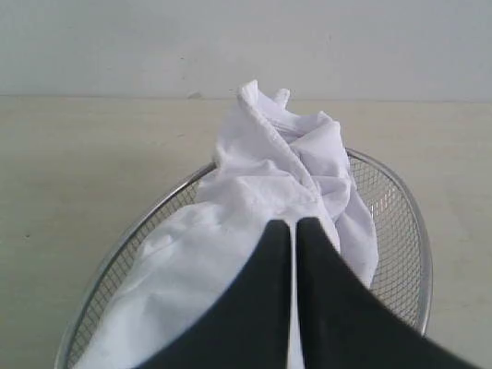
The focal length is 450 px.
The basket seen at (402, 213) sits 34.8 cm from the gripper's fingertips.
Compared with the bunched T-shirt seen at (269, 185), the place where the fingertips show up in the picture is lower.
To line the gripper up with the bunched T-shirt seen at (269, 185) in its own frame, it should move 1.7 cm left and 9.9 cm down.
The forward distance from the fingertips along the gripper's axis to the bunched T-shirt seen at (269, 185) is 22.5 cm.
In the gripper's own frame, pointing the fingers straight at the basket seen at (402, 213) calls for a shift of 11.0 cm right and 16.2 cm down.
